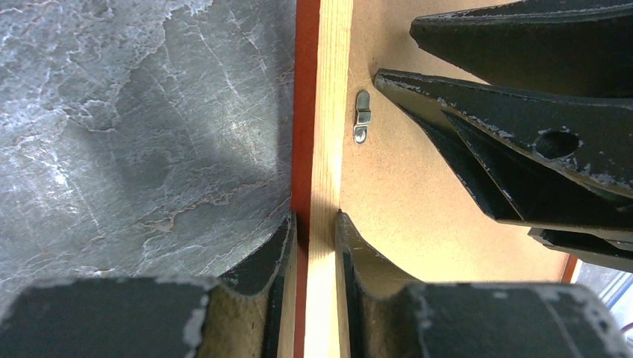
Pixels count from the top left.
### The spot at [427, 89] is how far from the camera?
Depth: 11.4 centimetres.

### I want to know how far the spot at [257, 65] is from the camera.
The camera is 12.5 centimetres from the spot at [257, 65].

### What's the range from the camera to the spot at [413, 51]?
Looks like 15.2 centimetres.

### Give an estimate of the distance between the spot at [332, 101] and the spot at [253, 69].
approx 3.3 centimetres

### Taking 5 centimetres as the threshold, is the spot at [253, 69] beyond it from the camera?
Yes

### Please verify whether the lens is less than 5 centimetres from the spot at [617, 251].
No

